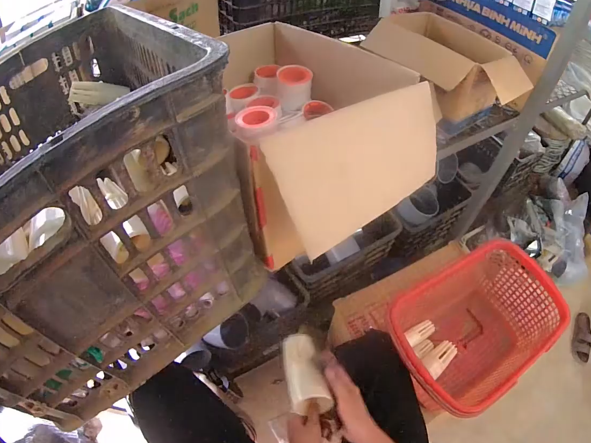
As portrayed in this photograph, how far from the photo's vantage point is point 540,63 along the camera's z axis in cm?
54.3

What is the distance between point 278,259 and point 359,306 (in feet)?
1.856

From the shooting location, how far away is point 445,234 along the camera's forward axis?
123.2cm

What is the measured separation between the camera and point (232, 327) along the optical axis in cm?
77.5

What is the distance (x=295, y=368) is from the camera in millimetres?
548

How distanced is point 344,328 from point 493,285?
1.517 feet

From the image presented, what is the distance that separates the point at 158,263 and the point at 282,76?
13.50 inches

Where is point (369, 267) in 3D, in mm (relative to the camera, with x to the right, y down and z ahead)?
(237, 151, 1054)

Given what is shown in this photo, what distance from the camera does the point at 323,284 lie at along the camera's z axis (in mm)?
969

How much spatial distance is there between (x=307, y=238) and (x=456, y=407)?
50.1 centimetres

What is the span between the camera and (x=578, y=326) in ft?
3.357

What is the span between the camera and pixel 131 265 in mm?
227

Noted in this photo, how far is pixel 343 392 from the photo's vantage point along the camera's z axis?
487mm

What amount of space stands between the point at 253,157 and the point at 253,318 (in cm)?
64.2

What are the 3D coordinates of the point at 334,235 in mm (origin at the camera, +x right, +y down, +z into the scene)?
(36, 12, 306)

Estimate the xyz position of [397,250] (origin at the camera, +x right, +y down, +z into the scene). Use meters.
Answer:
(0.343, 0.099, 1.086)

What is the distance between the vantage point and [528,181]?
134.3 centimetres
